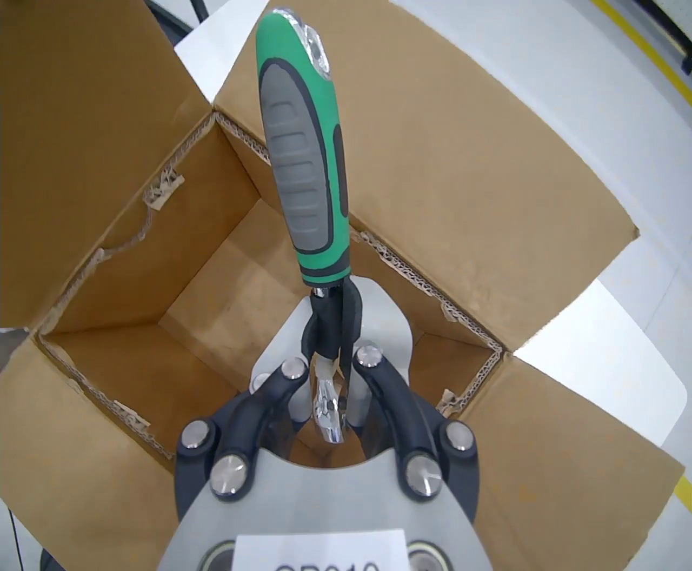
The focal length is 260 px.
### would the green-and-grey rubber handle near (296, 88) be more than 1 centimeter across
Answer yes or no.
yes

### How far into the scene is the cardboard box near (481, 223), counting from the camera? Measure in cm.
around 18.8 centimeters

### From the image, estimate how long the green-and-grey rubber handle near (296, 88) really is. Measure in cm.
around 8.9 centimeters

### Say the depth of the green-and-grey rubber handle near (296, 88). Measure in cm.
around 7.4 centimeters

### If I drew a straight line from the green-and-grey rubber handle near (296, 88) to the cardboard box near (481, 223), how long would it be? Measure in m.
around 0.166 meters

